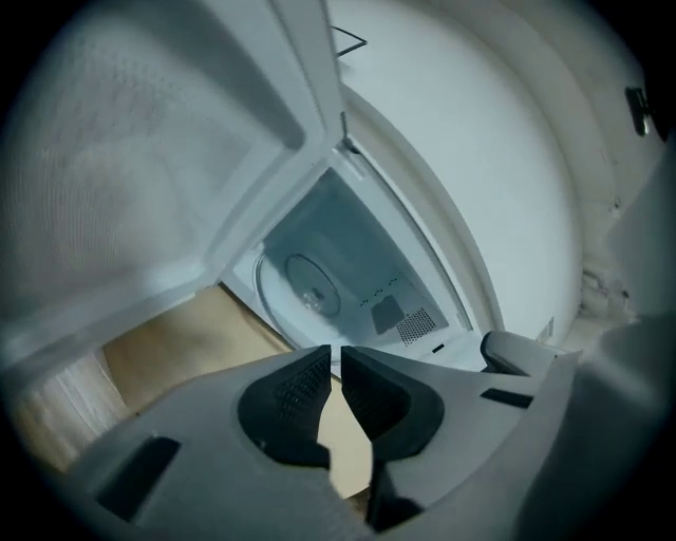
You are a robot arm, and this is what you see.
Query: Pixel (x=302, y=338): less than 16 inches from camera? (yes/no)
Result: yes
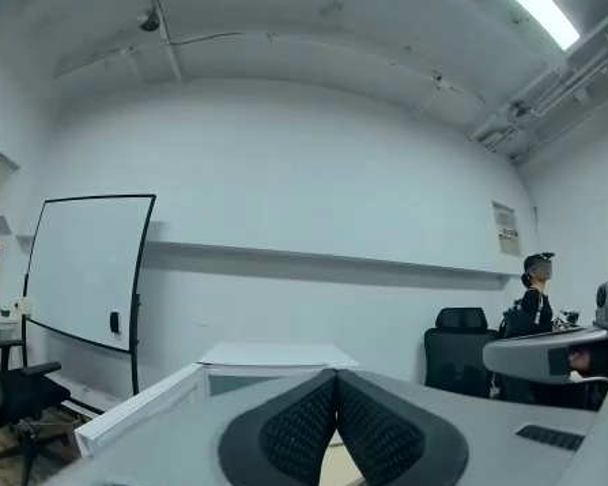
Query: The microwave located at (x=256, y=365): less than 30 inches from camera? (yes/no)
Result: yes
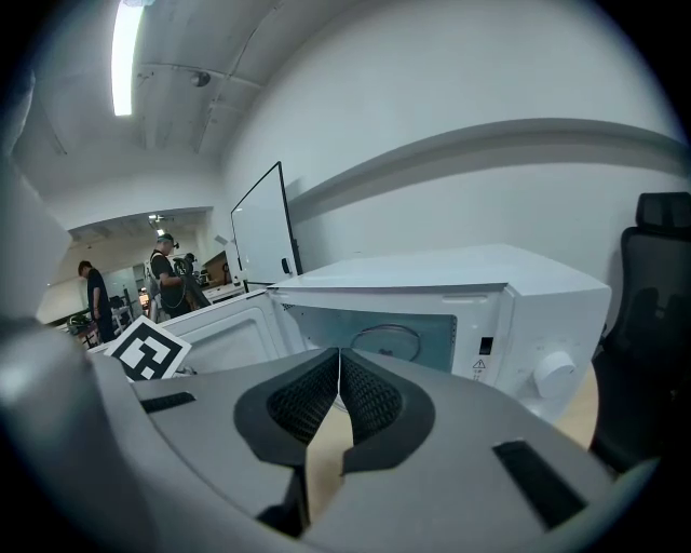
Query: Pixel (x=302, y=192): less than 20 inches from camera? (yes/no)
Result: no
